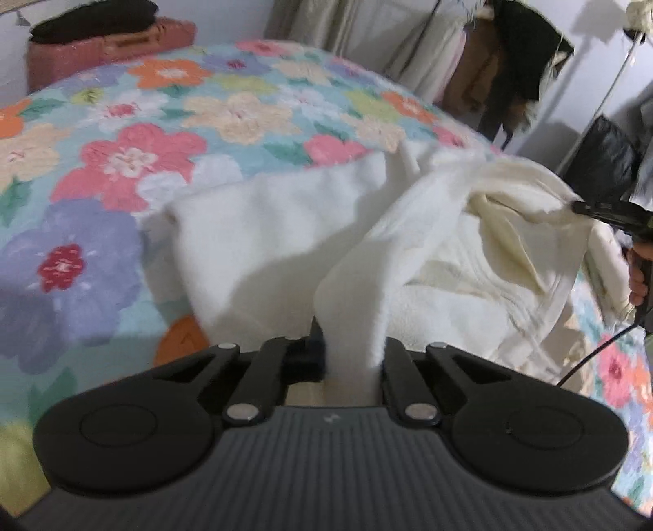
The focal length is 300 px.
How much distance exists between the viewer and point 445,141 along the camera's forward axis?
60.0cm

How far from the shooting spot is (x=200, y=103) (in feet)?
1.239

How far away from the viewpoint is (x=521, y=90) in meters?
0.840

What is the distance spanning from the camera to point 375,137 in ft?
1.601

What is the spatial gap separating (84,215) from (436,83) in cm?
113.5

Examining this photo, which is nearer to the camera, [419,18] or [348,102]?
[348,102]

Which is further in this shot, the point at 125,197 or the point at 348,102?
the point at 348,102

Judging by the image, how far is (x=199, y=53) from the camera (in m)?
0.535

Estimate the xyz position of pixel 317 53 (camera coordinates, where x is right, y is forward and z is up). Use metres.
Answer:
(-0.038, 0.784, 0.610)

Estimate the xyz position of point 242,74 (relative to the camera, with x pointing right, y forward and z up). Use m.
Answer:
(-0.172, 0.506, 0.351)

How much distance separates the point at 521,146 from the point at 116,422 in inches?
64.34

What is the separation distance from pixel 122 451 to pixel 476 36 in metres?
1.287

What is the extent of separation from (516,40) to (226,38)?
115.8 centimetres

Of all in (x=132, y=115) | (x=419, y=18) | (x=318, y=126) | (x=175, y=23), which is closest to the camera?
(x=132, y=115)

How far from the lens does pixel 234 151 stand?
1.065 feet

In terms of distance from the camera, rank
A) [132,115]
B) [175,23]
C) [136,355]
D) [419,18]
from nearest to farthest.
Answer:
[136,355], [132,115], [175,23], [419,18]

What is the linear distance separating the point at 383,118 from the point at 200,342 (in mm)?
549

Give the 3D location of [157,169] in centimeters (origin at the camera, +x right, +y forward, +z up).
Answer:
(-17.7, 26.8, 8.6)

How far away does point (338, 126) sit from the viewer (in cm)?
46.7

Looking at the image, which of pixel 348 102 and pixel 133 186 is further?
pixel 348 102

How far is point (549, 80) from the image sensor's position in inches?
31.18

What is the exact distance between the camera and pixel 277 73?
559mm

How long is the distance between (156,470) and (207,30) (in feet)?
4.364
